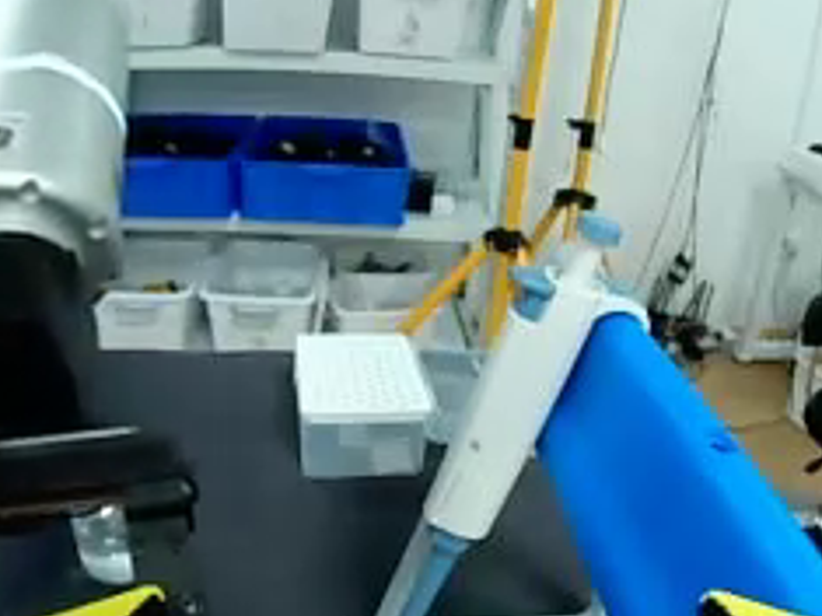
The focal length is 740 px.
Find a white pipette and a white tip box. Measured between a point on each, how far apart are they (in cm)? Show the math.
White pipette: pixel (505, 407), depth ≈ 28.7 cm
White tip box: pixel (362, 400), depth ≈ 58.4 cm
Offset in the image plane ≈ 8.9 cm
Depth offset = 58.4 - 28.7 = 29.7 cm
Straight-line distance = √(offset in the image plane² + depth offset²) = √(8.9² + 29.7²) = 31.0 cm
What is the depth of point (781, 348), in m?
2.611
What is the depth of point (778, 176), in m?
2.588
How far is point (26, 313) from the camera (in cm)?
17.6
